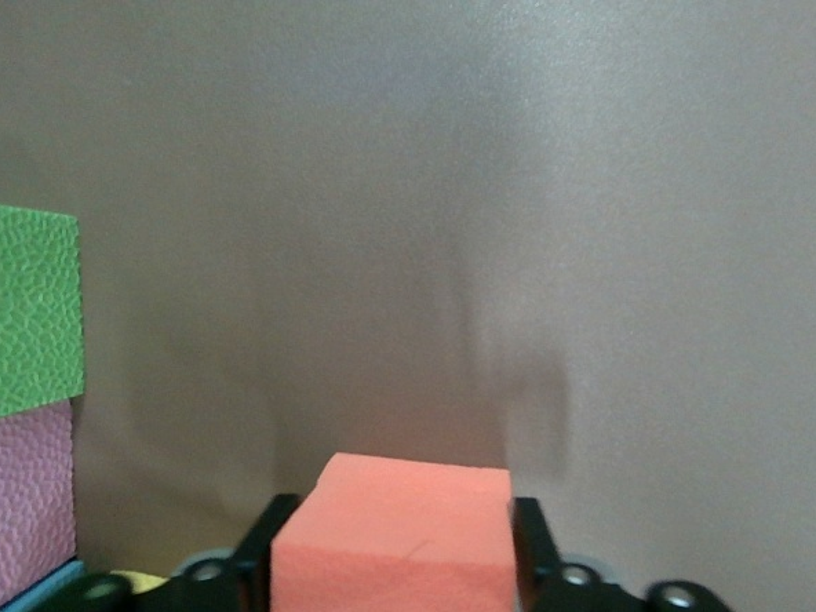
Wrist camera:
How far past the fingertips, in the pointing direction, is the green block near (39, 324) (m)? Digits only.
0.005
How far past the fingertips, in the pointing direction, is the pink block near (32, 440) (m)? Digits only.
0.010
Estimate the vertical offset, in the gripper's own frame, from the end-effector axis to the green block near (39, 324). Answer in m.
up: 0.066
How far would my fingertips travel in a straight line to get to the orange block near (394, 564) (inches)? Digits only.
1.8
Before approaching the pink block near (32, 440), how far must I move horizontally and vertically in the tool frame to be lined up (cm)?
left: 12.2, then up: 2.8
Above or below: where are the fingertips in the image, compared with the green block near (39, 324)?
Below
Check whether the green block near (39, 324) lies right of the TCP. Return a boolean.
False
